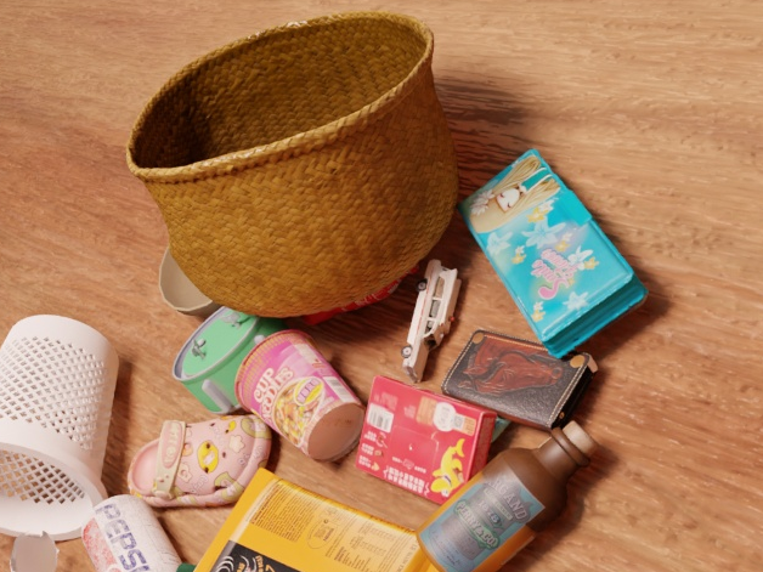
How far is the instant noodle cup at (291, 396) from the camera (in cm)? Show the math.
Opposite edges: (255, 346), (345, 455)
True size ≈ 13.6 cm
Size in the image = sqrt((345 - 255)^2 + (455 - 346)^2) = 141 px
Focal length ≈ 1110 px
Depth = focal length * true size / size in the image = 1110 * 13.6 / 141 = 107.1 cm
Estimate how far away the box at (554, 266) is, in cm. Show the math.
Opposite edges: (493, 176), (600, 330)
True size ≈ 16.4 cm
Size in the image = sqrt((600 - 493)^2 + (330 - 176)^2) = 188 px
Depth = focal length * true size / size in the image = 1110 * 16.4 / 188 = 96.8 cm
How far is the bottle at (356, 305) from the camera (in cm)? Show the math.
Opposite edges: (298, 320), (402, 280)
True size ≈ 11.2 cm
Size in the image = sqrt((402 - 298)^2 + (320 - 280)^2) = 111 px
Depth = focal length * true size / size in the image = 1110 * 11.2 / 111 = 112.0 cm
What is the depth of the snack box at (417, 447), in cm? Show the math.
Opposite edges: (363, 425), (485, 464)
True size ≈ 11.3 cm
Size in the image = sqrt((485 - 363)^2 + (464 - 425)^2) = 128 px
Depth = focal length * true size / size in the image = 1110 * 11.3 / 128 = 98.0 cm
